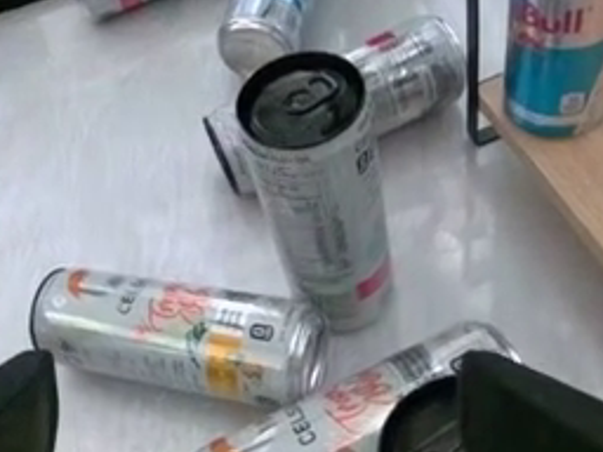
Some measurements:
<question>Assess: is the black-topped can at column 302, row 100 narrow enough for a finger spread of 30 mm? Return JSON.</question>
<answer>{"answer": false}</answer>
<question>Someone wants to drag the canned beverage at column 203, row 340 to the black-topped can at column 302, row 100. Do they drag it right or left in the picture? Return JSON.</question>
<answer>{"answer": "right"}</answer>
<question>Vertical direction only, in the image: which way is the canned beverage at column 203, row 340 from the black-topped can at column 302, row 100, up or down? Return JSON.</question>
<answer>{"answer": "down"}</answer>
